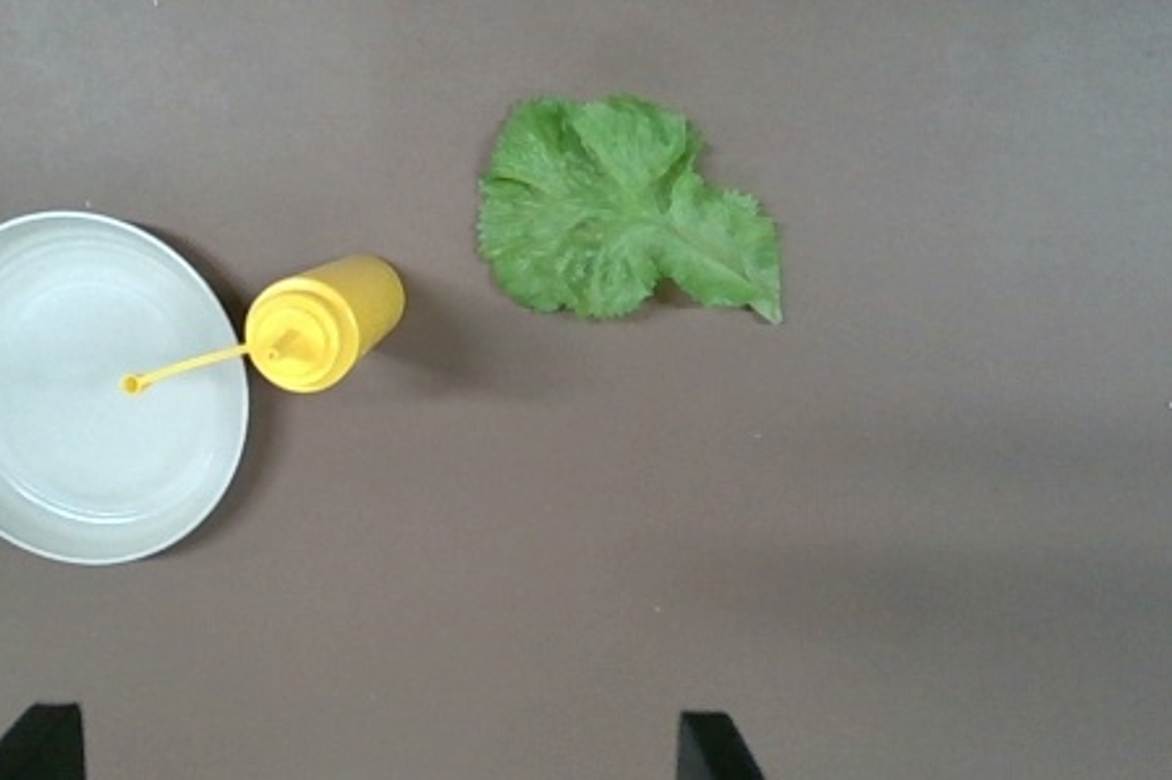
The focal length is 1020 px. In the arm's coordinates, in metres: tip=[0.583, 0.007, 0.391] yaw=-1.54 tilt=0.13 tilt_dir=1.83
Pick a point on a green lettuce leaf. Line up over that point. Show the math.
Green lettuce leaf: at (597, 205)
Where the gripper would land: (523, 370)
Offset right in the picture ≈ 0.039 m
Offset up in the picture ≈ 0.088 m
Picture right, in the arm's axes = (cos(yaw), sin(yaw)) = (cos(-1.54), sin(-1.54)) = (0.031, -1.000)
Picture up, in the arm's axes = (-sin(yaw), cos(yaw)) = (1.000, 0.031)
Move = offset right × picture right + offset up × picture up = 0.039 × (0.031, -1.000) + 0.088 × (1.000, 0.031) = (0.089, -0.036) m
Target = tip + move = (0.583, 0.007) + (0.089, -0.036) = (0.672, -0.029) m
Length of the move = √(0.089² + (-0.036)²) = 0.096 m
Lined up to begin with (within 0.02 m)? 0.096 ≥ 0.02, so no
